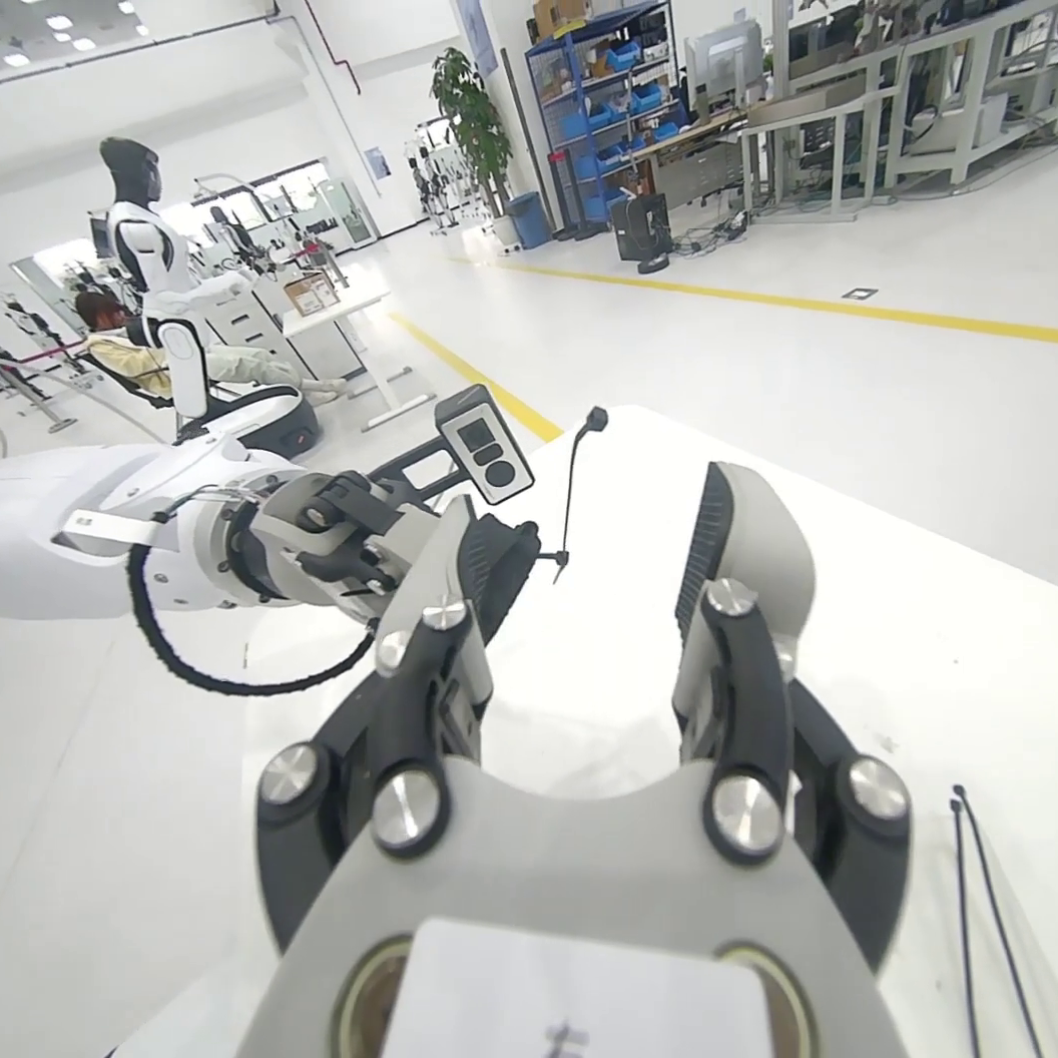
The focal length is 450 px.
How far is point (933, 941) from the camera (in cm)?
21.7
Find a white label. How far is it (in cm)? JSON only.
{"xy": [482, 990], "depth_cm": 4.2}
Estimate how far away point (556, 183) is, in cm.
448.6
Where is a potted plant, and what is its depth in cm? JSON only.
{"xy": [459, 93], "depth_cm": 432.2}
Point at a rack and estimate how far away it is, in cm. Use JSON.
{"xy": [570, 89], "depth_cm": 397.5}
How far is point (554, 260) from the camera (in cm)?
436.7
